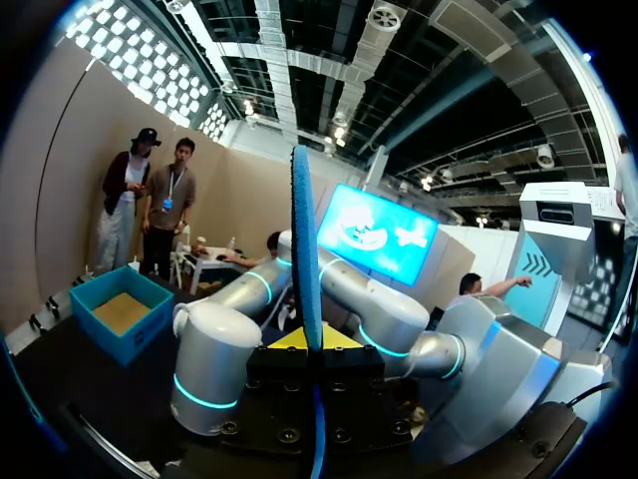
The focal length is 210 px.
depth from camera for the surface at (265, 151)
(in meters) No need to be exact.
6.6

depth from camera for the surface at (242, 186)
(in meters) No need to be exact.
2.4

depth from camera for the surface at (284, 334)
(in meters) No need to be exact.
1.1

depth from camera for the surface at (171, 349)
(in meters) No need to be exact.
0.6

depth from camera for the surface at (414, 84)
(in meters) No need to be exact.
3.0

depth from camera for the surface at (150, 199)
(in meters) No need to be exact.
1.5

